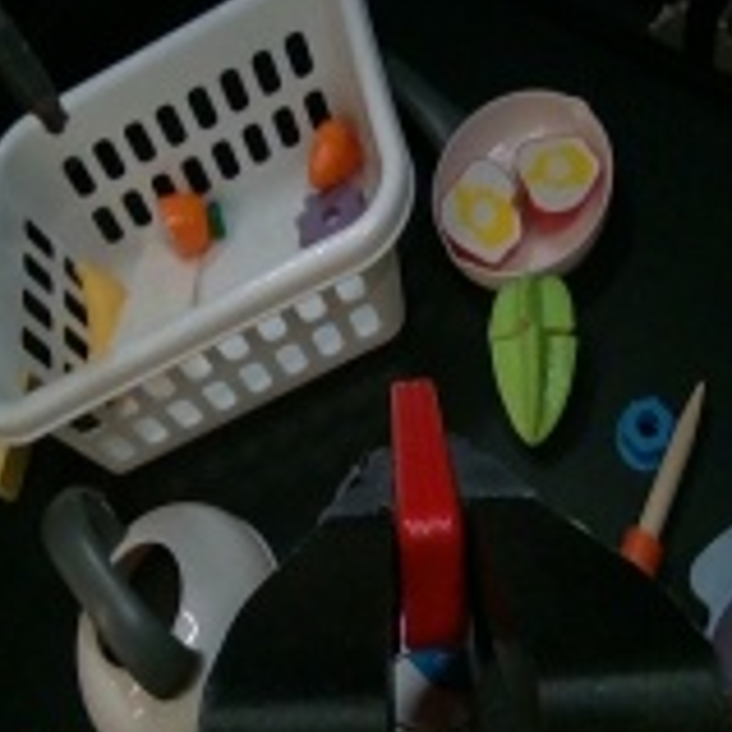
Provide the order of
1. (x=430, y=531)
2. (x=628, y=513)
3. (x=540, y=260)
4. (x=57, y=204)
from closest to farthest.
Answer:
1. (x=430, y=531)
2. (x=628, y=513)
3. (x=540, y=260)
4. (x=57, y=204)

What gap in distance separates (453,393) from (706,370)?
0.147m

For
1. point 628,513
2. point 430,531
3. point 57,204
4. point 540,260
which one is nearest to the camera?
point 430,531

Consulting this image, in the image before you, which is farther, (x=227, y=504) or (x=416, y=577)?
(x=227, y=504)

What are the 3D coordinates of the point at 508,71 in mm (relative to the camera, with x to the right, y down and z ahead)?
(107, -166, 544)

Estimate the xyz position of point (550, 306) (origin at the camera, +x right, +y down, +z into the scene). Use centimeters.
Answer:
(10.5, -2.6, 41.2)

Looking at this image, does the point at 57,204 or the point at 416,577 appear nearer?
the point at 416,577

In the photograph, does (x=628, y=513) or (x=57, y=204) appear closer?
(x=628, y=513)

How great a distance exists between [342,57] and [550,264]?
0.183 metres

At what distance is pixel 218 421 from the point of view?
479 millimetres

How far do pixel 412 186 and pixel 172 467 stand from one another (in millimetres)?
224

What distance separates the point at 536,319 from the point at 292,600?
33.7 cm

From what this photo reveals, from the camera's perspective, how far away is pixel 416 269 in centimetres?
49.6

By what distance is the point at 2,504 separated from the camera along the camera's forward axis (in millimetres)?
528

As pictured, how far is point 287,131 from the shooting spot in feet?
1.841

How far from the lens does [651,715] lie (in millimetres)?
70

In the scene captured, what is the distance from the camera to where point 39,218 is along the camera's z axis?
517 millimetres

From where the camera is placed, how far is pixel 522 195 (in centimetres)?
47.1

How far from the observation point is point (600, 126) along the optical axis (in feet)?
1.480

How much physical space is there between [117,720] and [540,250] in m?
0.320

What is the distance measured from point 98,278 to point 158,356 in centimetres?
17.4

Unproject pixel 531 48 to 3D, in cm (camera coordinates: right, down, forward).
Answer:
(12.5, -18.0, 54.7)

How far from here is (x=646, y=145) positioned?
1.574 feet
